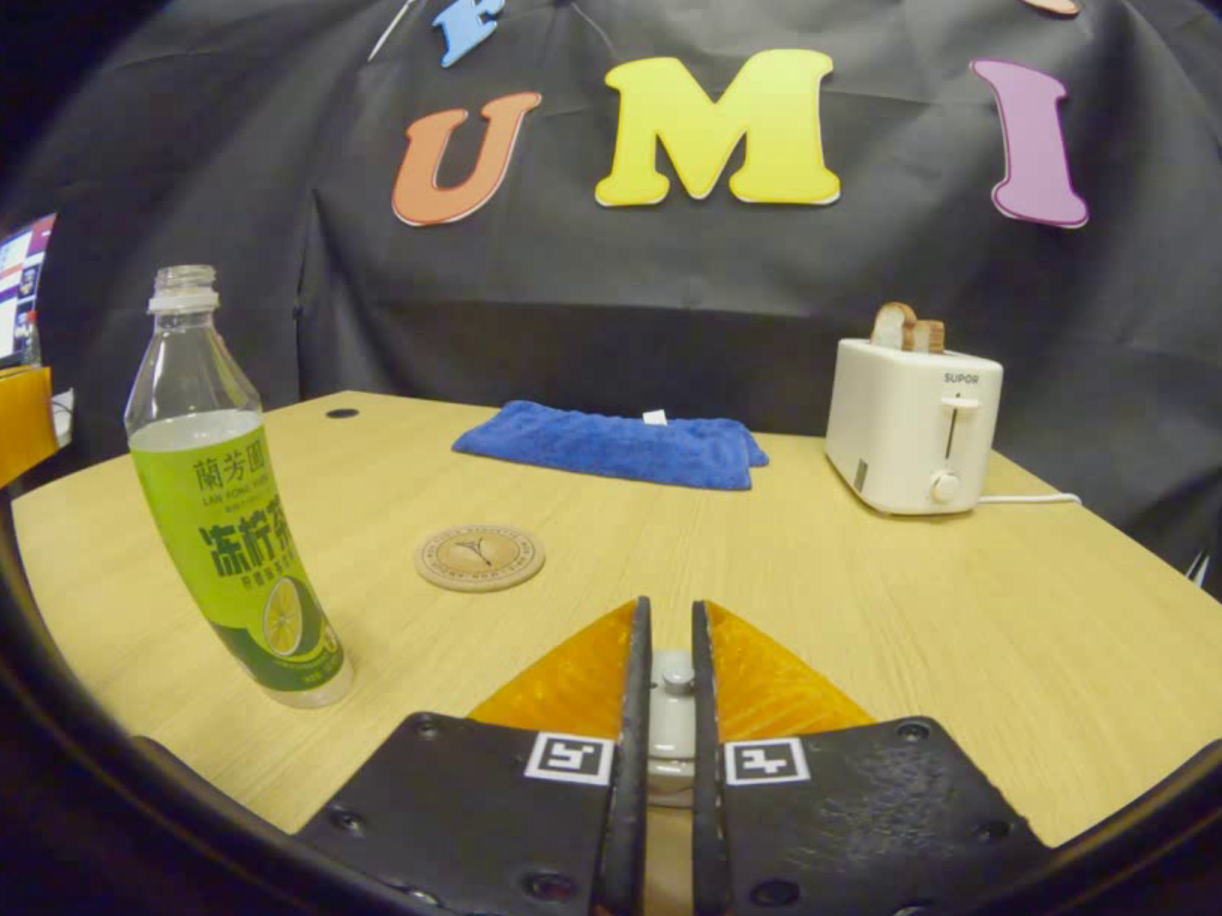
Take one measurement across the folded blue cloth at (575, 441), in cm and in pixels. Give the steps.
True span ≈ 35.6 cm
Opposite edges: (466, 432), (767, 459)
Span in the image = √((767 − 466)² + (459 − 432)²) = 302 px
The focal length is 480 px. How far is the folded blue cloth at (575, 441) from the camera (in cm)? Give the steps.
Distance from the camera = focal length × true span ÷ span in the image = 480 × 35.6 ÷ 302 = 56.6 cm
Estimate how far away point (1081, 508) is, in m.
0.364
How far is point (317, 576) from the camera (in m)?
0.219
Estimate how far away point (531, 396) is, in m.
0.703
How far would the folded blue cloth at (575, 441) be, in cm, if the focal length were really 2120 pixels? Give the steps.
Distance from the camera = focal length × true span ÷ span in the image = 2120 × 35.6 ÷ 302 = 249.9 cm
